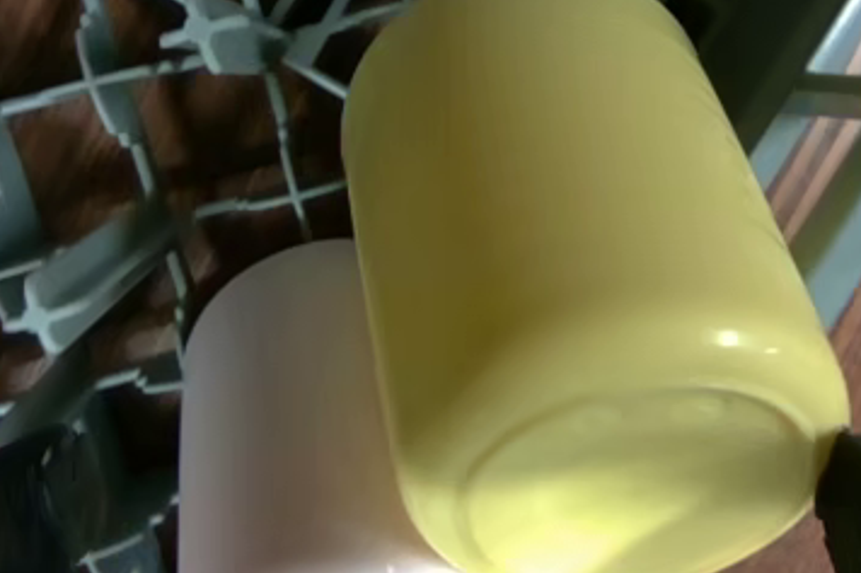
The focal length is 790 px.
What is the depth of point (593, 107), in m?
0.109
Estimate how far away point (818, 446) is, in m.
0.094
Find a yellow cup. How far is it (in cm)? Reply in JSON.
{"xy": [615, 395], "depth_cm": 8.8}
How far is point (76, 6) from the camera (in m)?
0.205
